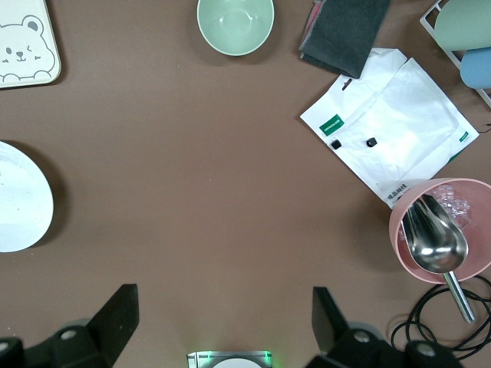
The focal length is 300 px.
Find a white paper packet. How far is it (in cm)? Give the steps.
Position in the image: (396, 106)
Edges: (345, 163), (434, 83)
Size in pixels = √((434 − 345)² + (163 − 83)²) = 120 px
Actual size ≈ 20.9 cm
Distance = focal length × actual size / size in pixels = 300 × 20.9 / 120 = 52.2 cm
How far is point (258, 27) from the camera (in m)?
0.500
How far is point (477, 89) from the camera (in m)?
0.535
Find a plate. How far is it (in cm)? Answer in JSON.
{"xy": [26, 197], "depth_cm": 57.9}
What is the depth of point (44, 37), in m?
0.510
